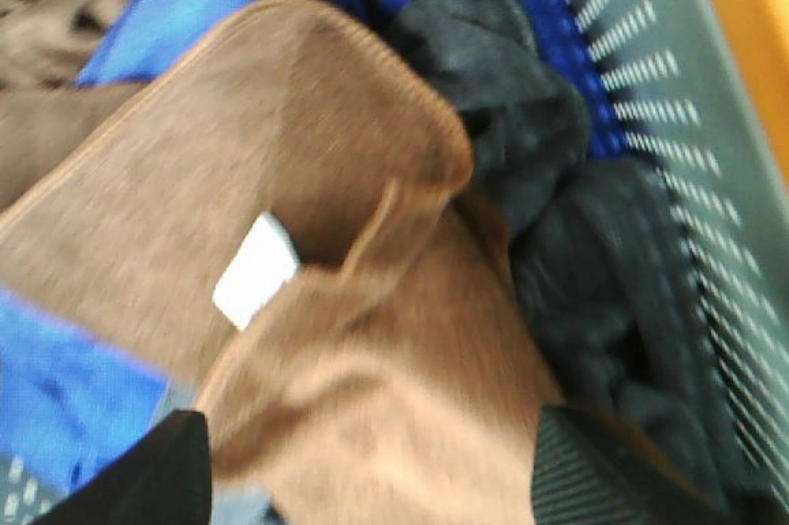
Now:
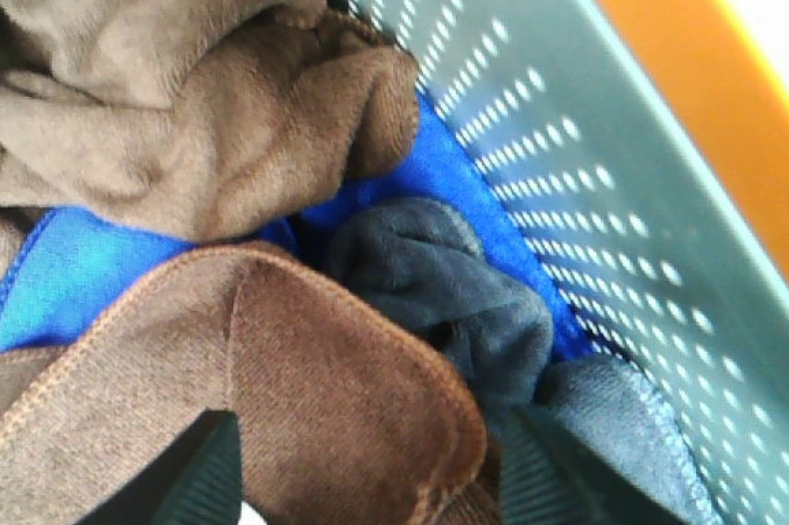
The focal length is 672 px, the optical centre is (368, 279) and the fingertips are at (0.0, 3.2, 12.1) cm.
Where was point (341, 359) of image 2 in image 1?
[371, 112]
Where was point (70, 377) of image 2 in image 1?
[150, 107]
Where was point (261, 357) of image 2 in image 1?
[304, 104]
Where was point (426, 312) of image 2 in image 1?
[469, 96]
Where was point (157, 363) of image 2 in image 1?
[222, 103]
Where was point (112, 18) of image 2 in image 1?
out of view
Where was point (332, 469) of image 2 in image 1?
[347, 207]
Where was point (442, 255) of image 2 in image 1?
[492, 41]
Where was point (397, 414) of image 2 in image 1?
[408, 165]
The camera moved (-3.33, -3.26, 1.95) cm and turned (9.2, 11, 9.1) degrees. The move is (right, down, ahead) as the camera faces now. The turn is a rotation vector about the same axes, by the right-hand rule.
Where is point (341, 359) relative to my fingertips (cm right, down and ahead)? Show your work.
In image 1: (371, 112)
Lens distortion: small
Corrected for the turn = (371, 112) rotated by (-9.2, -11, -9.1) degrees = (224, 233)
Shift in y = 233 - 359 = -126 px
Pixels from centre = 233 - 279 = -46 px
Depth = (focal length * move down - pixels from centre * move ahead) / shift = (672 * (-3.26) - (-46) * 1.95) / (-126) = (-2190.72 - (-89.7)) / (-126) = -2101.02 / (-126) = 16.7 cm
Right of the camera = (x - centre x) * depth / focal length = (341 - 368) * 16.7 / 672 = -0.7 cm
Down from the camera = (y - centre y) * depth / focal length = (359 - 279) * 16.7 / 672 = 2.0 cm
Offset = (right, down, depth) - fingertips = (-0.7, 2.0, 16.7) - (0.0, 3.2, 12.1) = (-0.7, -1.2, 4.6) cm
Would the fingertips close on that exact spot? no
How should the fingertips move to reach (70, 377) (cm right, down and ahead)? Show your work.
In image 1: (150, 107)
Lens distortion: small
Corrected for the turn = (150, 107) rotated by (-9.2, -11, -9.1) degrees = (-14, 257)
Shift in y = 257 - 377 = -120 px
Pixels from centre = 257 - 279 = -22 px
Depth = (focal length * move down - pixels from centre * move ahead) / shift = (672 * (-3.26) - (-22) * 1.95) / (-120) = (-2190.72 - (-42.9)) / (-120) = -2147.82 / (-120) = 17.9 cm
Right of the camera = (x - centre x) * depth / focal length = (70 - 368) * 17.9 / 672 = -7.9 cm
Down from the camera = (y - centre y) * depth / focal length = (377 - 279) * 17.9 / 672 = 2.6 cm
Offset = (right, down, depth) - fingertips = (-7.9, 2.6, 17.9) - (0.0, 3.2, 12.1) = (-7.9, -0.6, 5.8) cm
Would the fingertips close on that exact spot? no
